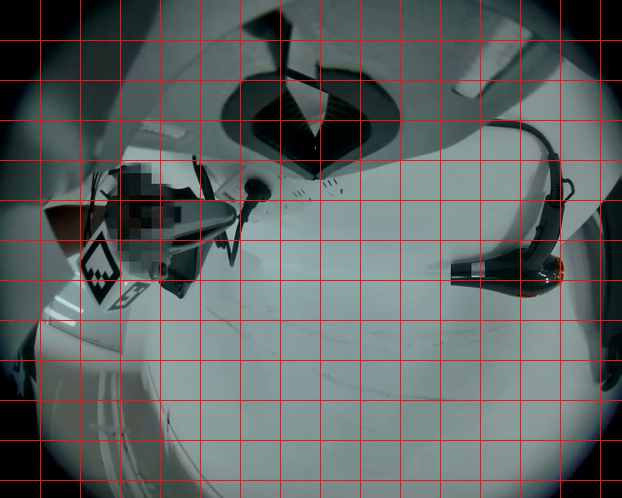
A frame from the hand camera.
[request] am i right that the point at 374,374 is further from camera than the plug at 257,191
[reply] Yes.
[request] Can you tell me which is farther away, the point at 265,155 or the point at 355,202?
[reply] The point at 355,202.
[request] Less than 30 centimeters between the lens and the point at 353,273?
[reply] No.
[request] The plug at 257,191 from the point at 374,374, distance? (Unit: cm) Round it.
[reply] About 44 centimeters.
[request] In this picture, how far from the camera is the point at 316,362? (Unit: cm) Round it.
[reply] About 34 centimeters.
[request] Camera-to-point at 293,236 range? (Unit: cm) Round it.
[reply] About 35 centimeters.
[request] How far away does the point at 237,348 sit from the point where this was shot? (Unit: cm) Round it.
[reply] About 47 centimeters.
